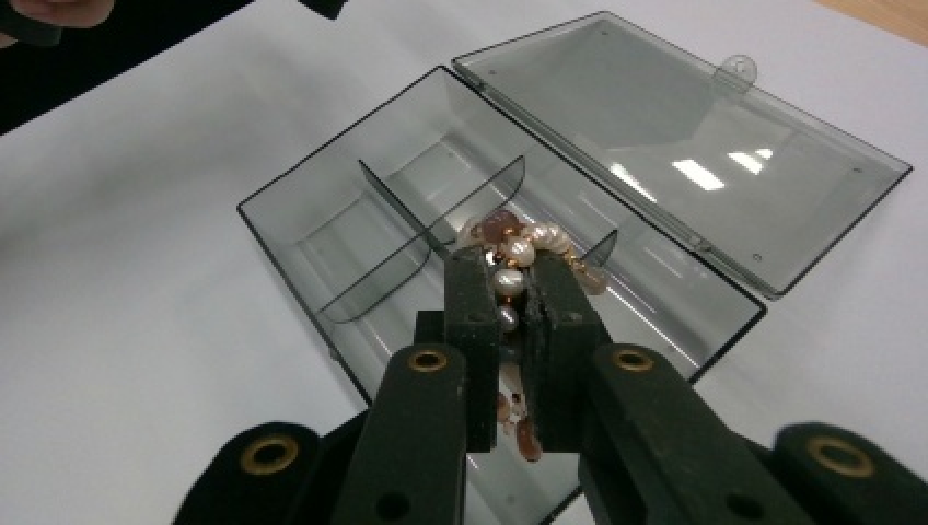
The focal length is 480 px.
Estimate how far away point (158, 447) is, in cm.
21.7
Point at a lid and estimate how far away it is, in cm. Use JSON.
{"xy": [756, 182], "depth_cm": 22.6}
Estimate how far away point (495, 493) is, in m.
0.183
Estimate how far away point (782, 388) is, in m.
0.184
